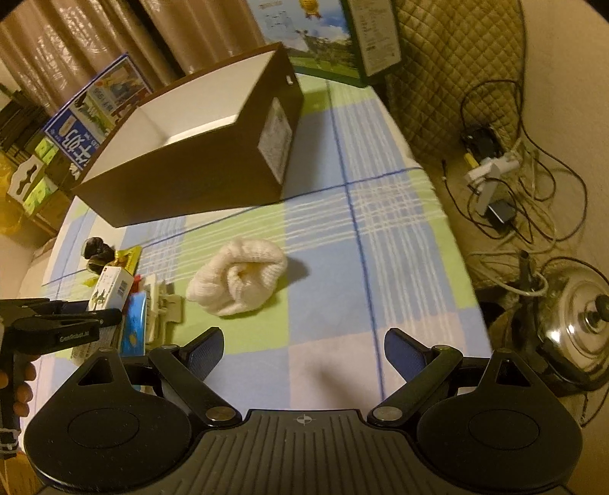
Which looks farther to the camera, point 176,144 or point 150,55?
point 150,55

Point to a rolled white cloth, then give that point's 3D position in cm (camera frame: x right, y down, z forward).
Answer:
(238, 282), at (-5.6, 1.6, 24.0)

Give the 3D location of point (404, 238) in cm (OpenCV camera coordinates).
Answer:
(9.5, -2.3, 25.9)

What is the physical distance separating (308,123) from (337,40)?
15.6 cm

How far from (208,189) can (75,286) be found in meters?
0.346

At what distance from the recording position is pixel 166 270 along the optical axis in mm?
340

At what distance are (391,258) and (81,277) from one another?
51.8cm

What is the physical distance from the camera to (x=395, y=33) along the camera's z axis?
1.164 ft

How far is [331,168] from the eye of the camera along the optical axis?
0.335 metres

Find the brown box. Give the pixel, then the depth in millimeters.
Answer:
(190,179), 307 millimeters

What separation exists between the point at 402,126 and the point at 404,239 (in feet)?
1.682

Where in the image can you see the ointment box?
(110, 289)

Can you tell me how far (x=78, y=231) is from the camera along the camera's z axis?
0.498 metres

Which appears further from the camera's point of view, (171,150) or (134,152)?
(134,152)

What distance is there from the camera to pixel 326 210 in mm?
306

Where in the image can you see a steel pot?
[579,335]

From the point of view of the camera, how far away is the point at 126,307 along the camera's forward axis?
0.815 ft

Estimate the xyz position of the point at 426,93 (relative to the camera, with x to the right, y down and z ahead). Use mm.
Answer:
(292, -407, 548)

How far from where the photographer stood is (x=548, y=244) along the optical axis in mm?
475

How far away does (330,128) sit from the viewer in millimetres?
376

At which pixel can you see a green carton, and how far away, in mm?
(324, 38), 364 mm

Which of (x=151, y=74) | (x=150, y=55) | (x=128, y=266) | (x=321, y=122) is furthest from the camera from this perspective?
(x=151, y=74)
